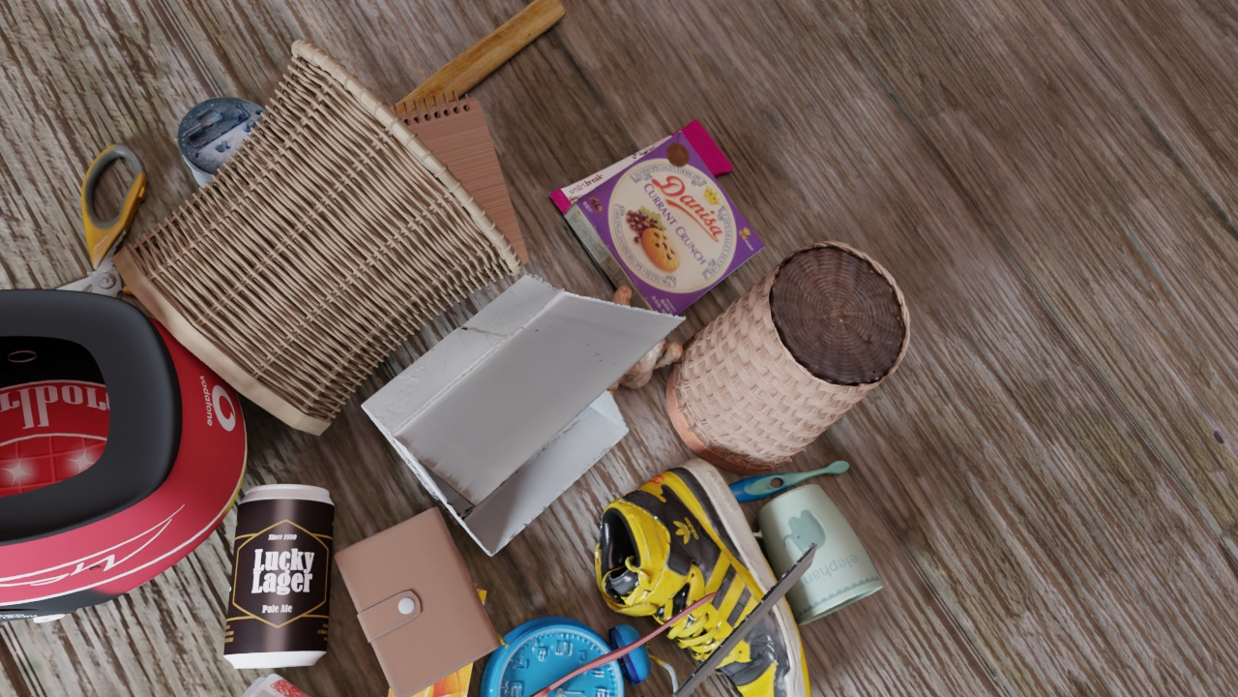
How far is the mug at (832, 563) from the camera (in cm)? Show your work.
Edge pixels: (788, 490), (843, 607)
True size ≈ 11.5 cm
Apparent size = √((843 − 788)² + (607 − 490)²) = 129 px
Focal length ≈ 890 px
Distance = focal length × true size ÷ apparent size = 890 × 11.5 ÷ 129 = 79.3 cm
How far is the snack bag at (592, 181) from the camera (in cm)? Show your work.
Edge pixels: (550, 198), (726, 156)
True size ≈ 18.6 cm
Apparent size = √((726 − 550)² + (198 − 156)²) = 181 px
Distance = focal length × true size ÷ apparent size = 890 × 18.6 ÷ 181 = 91.5 cm
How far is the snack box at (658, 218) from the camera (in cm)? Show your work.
Edge pixels: (622, 159), (710, 290)
True size ≈ 15.4 cm
Apparent size = √((710 − 622)² + (290 − 159)²) = 158 px
Distance = focal length × true size ÷ apparent size = 890 × 15.4 ÷ 158 = 86.7 cm
